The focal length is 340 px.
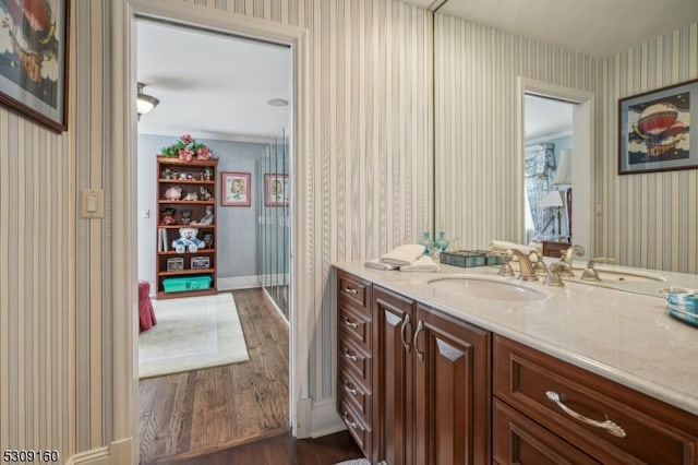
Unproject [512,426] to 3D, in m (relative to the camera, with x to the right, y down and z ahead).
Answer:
(0.38, 0.45, 0.78)

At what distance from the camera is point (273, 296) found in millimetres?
4312

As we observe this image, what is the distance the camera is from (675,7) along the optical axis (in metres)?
1.02

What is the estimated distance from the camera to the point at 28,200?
1.07 metres

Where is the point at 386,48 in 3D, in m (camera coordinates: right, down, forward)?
(0.22, -1.07, 1.96)

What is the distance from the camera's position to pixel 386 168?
1.97m

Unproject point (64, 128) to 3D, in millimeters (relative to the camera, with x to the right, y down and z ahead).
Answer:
(-1108, -406, 1314)

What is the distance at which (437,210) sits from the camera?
6.82ft

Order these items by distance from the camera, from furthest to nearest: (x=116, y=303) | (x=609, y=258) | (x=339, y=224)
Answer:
(x=339, y=224)
(x=116, y=303)
(x=609, y=258)

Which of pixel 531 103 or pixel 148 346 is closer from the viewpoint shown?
pixel 531 103

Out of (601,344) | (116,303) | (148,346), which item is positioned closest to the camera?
(601,344)

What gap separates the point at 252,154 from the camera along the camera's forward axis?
5.37 meters

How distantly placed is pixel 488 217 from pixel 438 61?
100 cm

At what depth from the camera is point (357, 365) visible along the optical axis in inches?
62.8

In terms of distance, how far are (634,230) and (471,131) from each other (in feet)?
3.29

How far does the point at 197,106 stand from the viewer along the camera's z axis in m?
3.85

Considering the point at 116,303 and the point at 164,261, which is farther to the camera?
the point at 164,261

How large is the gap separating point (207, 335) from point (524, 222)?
9.57 ft

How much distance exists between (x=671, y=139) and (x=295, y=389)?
1.85 meters

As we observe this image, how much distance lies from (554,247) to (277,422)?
1.68 m

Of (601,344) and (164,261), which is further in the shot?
(164,261)

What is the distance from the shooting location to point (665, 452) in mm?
524

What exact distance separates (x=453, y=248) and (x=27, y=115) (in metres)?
1.94
